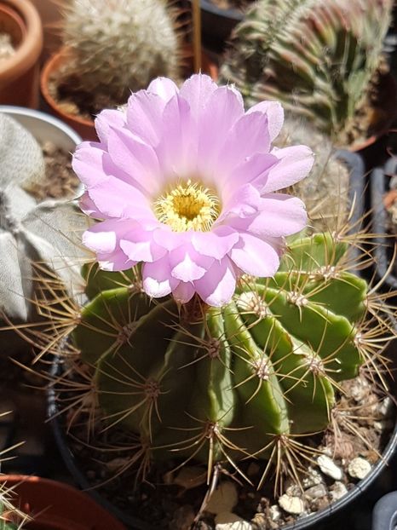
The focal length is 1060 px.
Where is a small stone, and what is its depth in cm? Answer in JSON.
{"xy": [222, 498], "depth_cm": 32.4}
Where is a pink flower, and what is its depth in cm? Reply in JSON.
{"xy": [191, 188], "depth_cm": 27.5}
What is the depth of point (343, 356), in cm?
30.2
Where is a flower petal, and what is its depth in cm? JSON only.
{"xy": [135, 160], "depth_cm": 26.1}
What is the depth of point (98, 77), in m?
0.462
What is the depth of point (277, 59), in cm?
44.1
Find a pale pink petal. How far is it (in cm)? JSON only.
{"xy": [216, 126], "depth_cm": 26.0}
